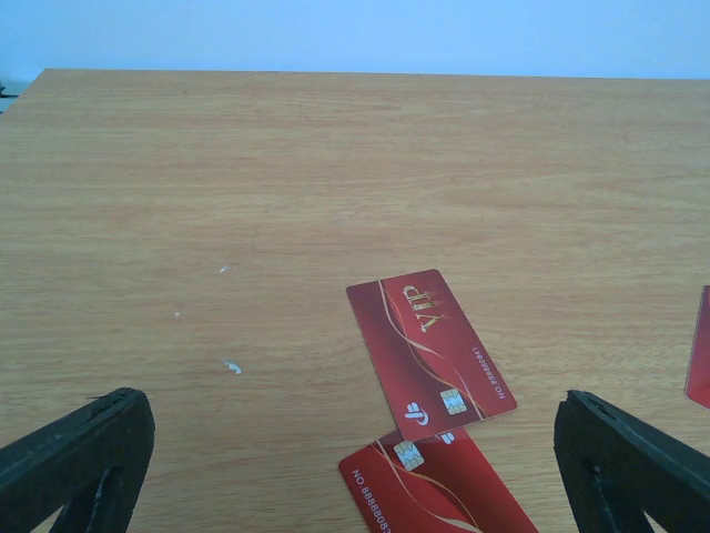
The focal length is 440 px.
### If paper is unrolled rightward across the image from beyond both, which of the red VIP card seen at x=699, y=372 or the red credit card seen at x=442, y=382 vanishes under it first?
The red credit card

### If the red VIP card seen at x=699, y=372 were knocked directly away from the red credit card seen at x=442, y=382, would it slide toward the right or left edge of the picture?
Right

